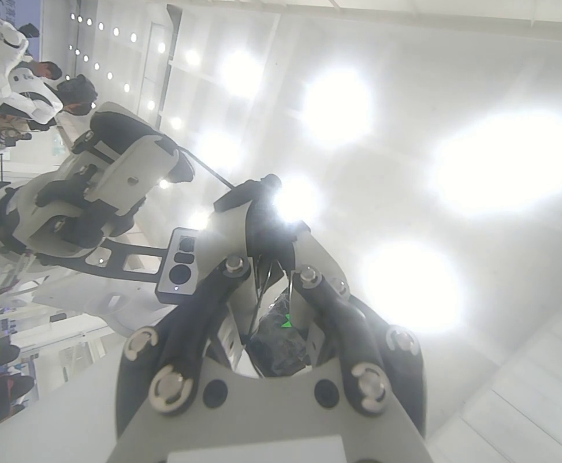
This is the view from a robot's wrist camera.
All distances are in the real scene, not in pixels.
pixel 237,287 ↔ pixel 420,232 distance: 5.06 m
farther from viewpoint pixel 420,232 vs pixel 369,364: Pixel 420,232
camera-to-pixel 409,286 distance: 4.74 m
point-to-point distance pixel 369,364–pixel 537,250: 5.49 m
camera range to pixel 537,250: 3.98 m
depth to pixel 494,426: 4.33 m
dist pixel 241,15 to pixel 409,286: 6.24 m
